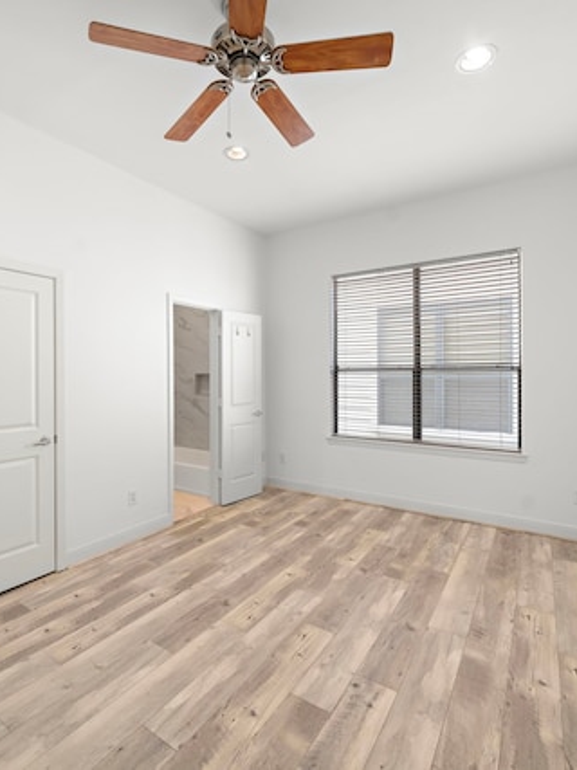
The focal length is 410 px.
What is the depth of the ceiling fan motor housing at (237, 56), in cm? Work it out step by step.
Endpoints: (208, 55), (278, 55)
Physical size ≈ 30.5 cm
Apparent size = 278 − 208 = 70 px
Distance = focal length × physical size ÷ apparent size = 410 × 30.5 ÷ 70 = 178.6 cm
